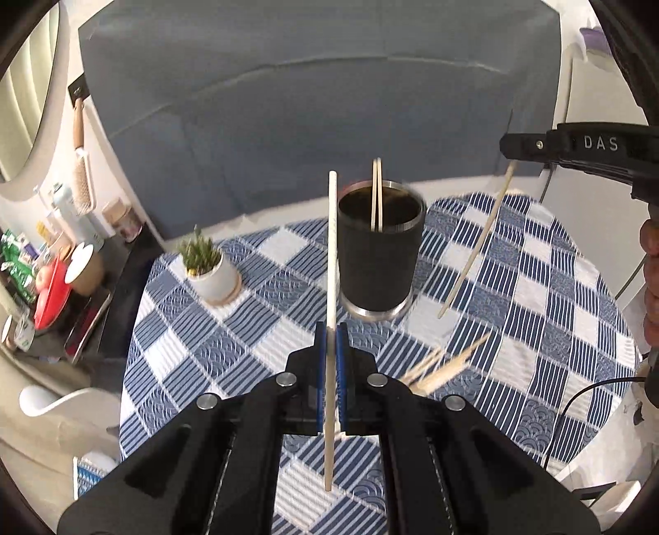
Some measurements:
### Of the spot at pixel (x=289, y=190) and the checked tablecloth at (x=535, y=288), which lies nearer to the camera?
checked tablecloth at (x=535, y=288)

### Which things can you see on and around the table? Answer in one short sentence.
I can see a black cup, wooden sticks, a small potted plant, a blue and white tablecloth, a hairbrush and a red bowl.

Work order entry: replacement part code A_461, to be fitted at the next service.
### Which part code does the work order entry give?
A_461

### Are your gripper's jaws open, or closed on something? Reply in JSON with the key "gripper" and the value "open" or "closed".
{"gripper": "closed"}

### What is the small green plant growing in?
A white pot

### What's the as-the-crow-flies distance from the white pot at (x=210, y=271) to the spot at pixel (x=314, y=286), in centimetres?
17.0

